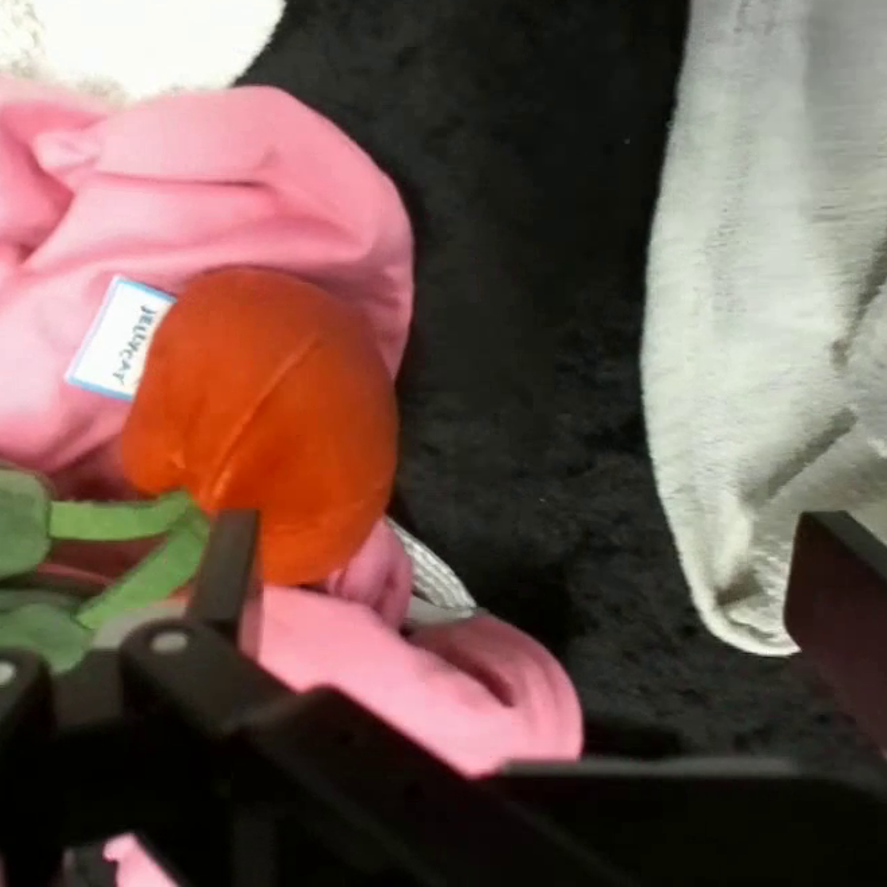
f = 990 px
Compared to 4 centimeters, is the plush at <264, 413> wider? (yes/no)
Yes.
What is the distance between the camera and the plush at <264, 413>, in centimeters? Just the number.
22.6
